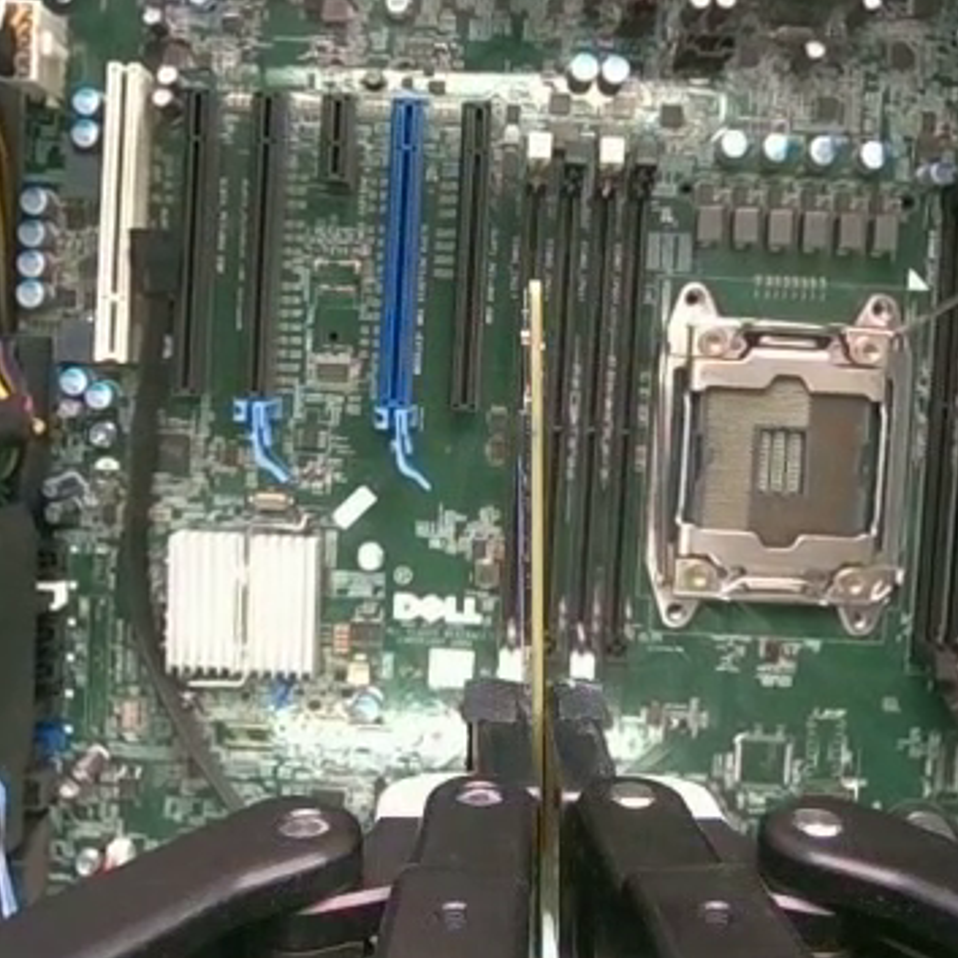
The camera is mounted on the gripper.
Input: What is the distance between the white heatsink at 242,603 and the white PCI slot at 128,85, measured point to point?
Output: 15.4 cm
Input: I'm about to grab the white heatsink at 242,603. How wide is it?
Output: 4.4 cm
